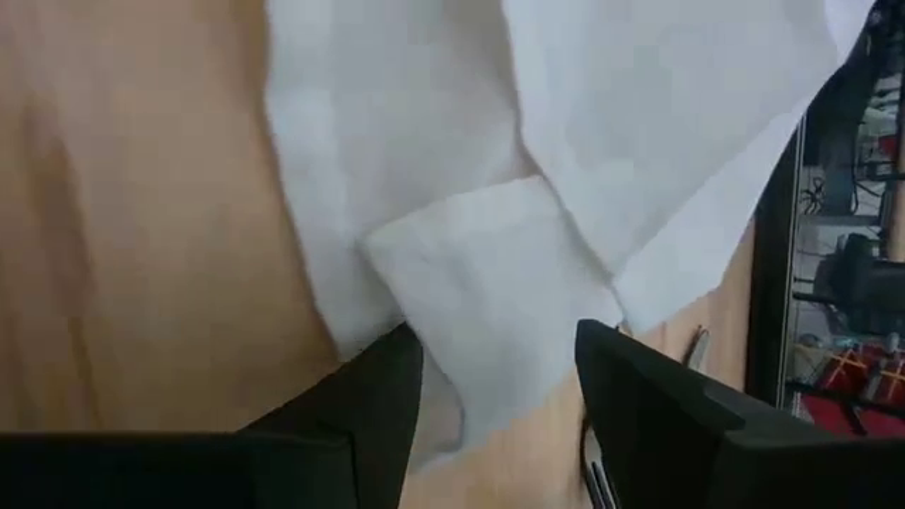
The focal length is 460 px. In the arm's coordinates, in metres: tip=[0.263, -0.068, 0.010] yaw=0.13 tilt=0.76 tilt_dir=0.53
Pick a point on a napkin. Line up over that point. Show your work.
Napkin: pixel (494, 296)
Going straight down, the gripper lands at: (445, 320)
Gap right in the picture: about 0.018 m
Gap up in the picture: about 0.005 m
Picture right, in the arm's axes = (cos(yaw), sin(yaw)) = (cos(0.13), sin(0.13)) = (0.992, 0.130)
Picture up, in the arm's axes = (-sin(yaw), cos(yaw)) = (-0.130, 0.992)
Move = gap right * picture right + gap up * picture up = 0.018 * (0.992, 0.130) + 0.005 * (-0.130, 0.992) = (0.017, 0.007) m
New position = tip + move = (0.263, -0.068) + (0.017, 0.007) = (0.280, -0.061) m
Length of the move = sqrt(0.017^2 + 0.007^2) = 0.018 m
Lined up to begin with (within 0.02 m)? 0.018 < 0.02, so yes
